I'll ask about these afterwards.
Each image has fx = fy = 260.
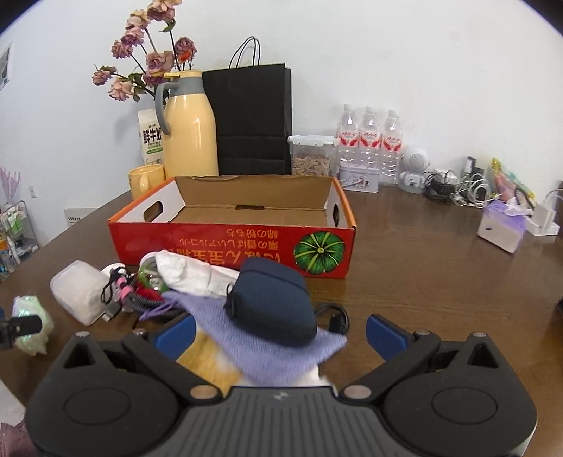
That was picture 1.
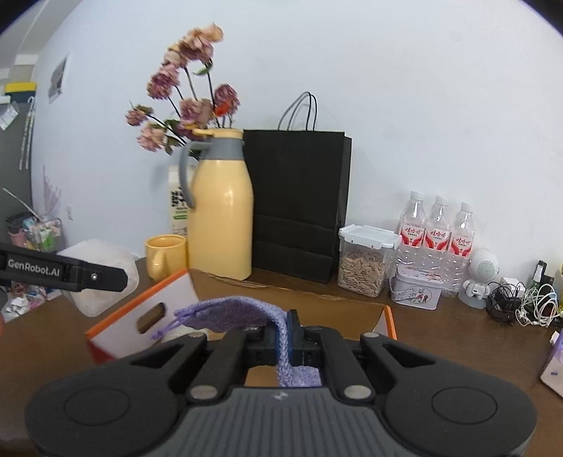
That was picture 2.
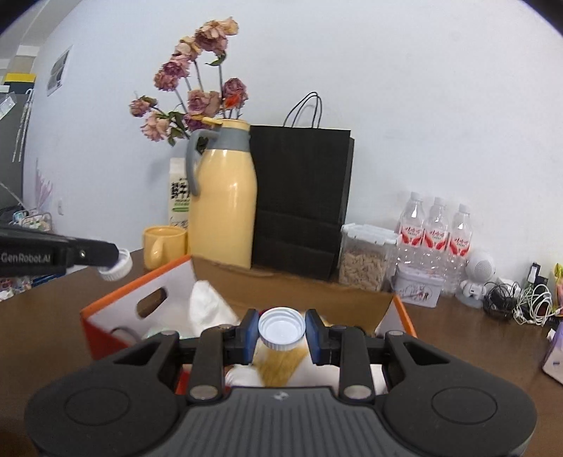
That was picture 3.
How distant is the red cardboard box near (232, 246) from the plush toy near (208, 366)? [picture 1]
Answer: Approx. 18.0 centimeters
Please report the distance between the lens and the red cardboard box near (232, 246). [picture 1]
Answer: Approx. 31.0 centimeters
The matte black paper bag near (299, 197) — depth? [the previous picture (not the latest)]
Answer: Approx. 55.3 centimeters
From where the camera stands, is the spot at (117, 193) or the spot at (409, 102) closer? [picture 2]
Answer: The spot at (409, 102)
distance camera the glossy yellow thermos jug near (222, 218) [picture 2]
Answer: Approx. 48.5 centimeters
